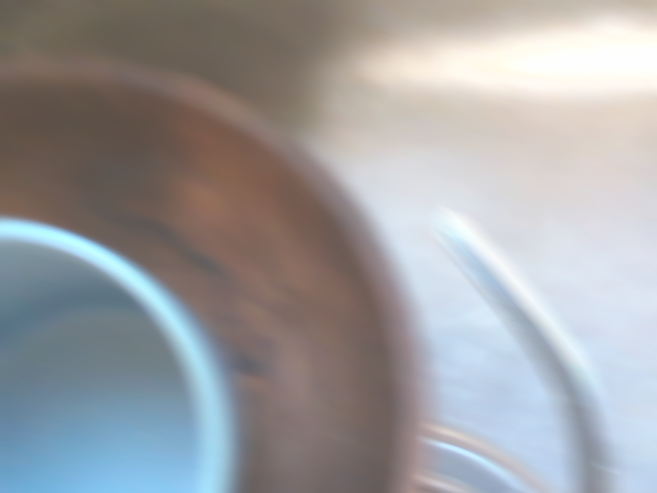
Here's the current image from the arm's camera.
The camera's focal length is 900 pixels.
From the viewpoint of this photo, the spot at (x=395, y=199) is 29.5 cm away.
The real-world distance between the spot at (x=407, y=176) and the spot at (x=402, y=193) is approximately 0.6 cm.
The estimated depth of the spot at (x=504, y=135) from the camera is 29.4 cm.
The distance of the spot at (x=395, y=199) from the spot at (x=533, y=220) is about 4.5 cm.
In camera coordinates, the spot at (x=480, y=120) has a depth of 29.6 cm.
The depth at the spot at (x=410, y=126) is 29.9 cm.
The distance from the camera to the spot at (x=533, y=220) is 28.7 cm.
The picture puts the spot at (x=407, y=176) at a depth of 29.5 cm.
